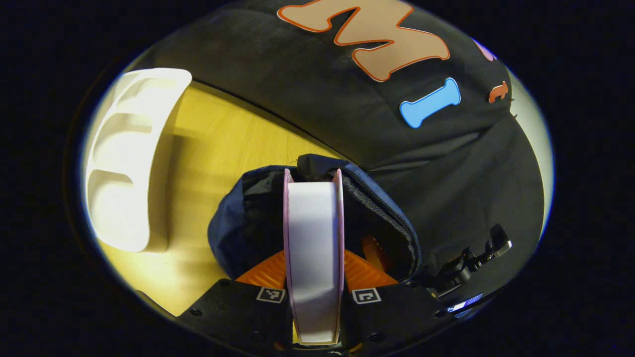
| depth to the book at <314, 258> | 3.8 inches |
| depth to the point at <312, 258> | 3.8 inches |
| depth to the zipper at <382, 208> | 4.4 inches |
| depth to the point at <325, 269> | 3.7 inches |
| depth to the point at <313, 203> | 4.2 inches |
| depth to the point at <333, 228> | 4.1 inches |
